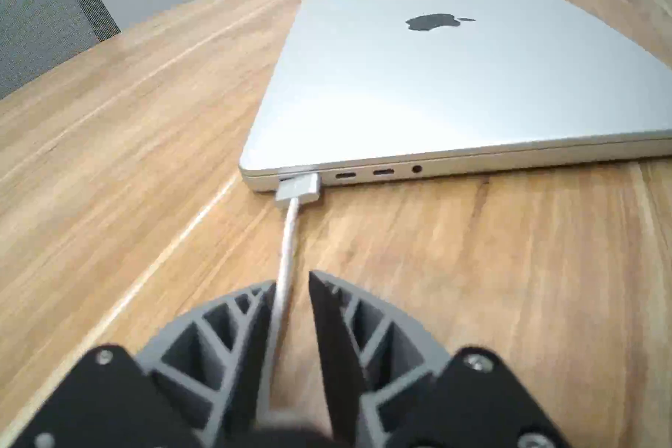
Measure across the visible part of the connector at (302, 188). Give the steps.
Physical span ≈ 1.8 cm
Opposite edges: (275, 195), (320, 185)
Apparent span = √((320 − 275)² + (195 − 185)²) = 46 px
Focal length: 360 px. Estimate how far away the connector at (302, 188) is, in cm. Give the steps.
Distance = focal length × physical span ÷ apparent span = 360 × 1.8 ÷ 46 = 14.1 cm
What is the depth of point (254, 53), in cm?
32.5
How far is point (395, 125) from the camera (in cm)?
15.2
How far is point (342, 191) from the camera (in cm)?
15.1
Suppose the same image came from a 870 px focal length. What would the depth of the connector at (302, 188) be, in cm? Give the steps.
Distance = focal length × physical span ÷ apparent span = 870 × 1.8 ÷ 46 = 34.0 cm
